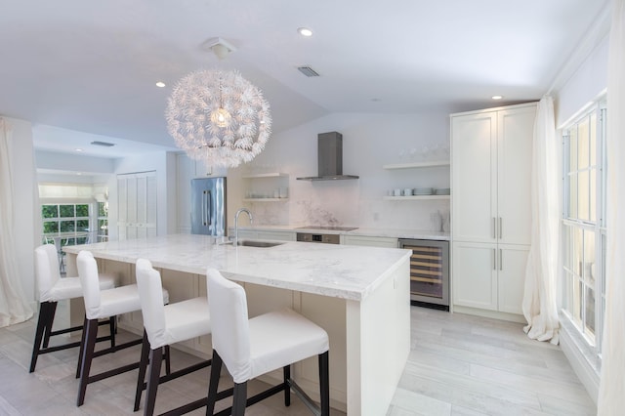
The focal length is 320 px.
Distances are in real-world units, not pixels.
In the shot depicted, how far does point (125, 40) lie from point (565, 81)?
3627 millimetres

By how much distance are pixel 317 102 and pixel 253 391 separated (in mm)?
3436

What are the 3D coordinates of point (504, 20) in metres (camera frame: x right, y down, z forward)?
(1.14, -1.11, 1.90)

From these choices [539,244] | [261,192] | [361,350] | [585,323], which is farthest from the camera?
[261,192]

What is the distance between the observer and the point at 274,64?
3.09m

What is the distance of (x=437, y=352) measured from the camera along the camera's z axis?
9.12ft

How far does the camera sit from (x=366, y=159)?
4.90m

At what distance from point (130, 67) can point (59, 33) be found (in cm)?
65

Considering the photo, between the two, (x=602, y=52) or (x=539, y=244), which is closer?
(x=602, y=52)

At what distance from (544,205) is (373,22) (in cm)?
229

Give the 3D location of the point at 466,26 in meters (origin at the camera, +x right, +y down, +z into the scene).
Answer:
(0.97, -1.14, 2.02)

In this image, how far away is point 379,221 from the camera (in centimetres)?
481

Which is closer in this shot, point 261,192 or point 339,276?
point 339,276

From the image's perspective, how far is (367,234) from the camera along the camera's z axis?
4168 mm

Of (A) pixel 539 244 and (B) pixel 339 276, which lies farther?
(A) pixel 539 244

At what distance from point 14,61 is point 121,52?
2.81 feet

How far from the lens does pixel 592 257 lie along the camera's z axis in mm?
2406

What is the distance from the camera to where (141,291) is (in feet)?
5.92

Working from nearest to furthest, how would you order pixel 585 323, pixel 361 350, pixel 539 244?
pixel 361 350 → pixel 585 323 → pixel 539 244

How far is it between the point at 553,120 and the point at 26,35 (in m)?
4.40

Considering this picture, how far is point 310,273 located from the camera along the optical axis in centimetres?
181

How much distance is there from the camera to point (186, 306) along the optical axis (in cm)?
212

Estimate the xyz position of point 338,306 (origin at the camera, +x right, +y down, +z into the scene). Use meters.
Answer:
(0.16, 0.61, 2.00)
